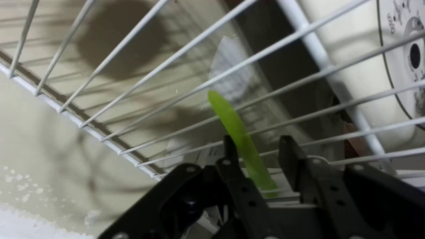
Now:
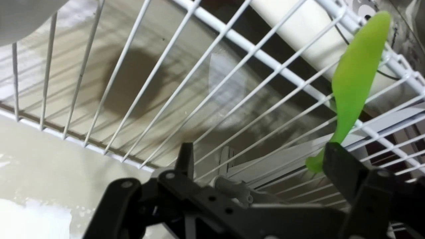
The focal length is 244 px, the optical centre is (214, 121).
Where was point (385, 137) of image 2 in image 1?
hidden
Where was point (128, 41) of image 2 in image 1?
out of view
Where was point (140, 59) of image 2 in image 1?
[143, 14]
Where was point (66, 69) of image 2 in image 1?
out of view
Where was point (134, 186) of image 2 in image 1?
on the gripper
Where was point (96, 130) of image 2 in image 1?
[62, 80]
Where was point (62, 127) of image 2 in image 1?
[17, 63]
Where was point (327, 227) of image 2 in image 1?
on the gripper
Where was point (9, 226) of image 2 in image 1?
out of view
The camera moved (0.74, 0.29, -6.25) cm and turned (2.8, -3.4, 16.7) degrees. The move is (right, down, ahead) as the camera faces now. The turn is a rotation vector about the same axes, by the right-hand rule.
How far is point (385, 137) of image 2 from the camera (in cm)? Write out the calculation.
Match in image 1: hidden, so can't triangulate
Depth ≈ 23.9 cm
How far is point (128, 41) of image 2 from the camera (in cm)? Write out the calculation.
Match in image 1: out of view, so can't triangulate
Depth ≈ 17.5 cm
